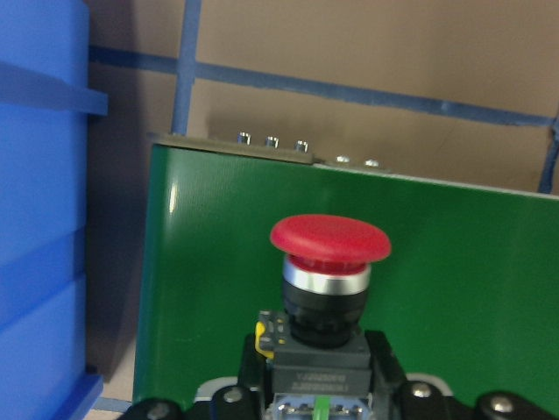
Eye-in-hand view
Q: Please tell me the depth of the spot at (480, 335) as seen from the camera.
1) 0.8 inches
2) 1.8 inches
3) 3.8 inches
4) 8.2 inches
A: 4
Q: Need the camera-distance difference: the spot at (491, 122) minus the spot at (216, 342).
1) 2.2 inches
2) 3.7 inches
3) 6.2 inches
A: 1
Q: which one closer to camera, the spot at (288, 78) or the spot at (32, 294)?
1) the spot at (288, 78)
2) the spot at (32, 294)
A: 2
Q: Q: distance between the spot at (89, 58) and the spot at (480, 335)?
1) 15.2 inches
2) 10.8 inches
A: 2
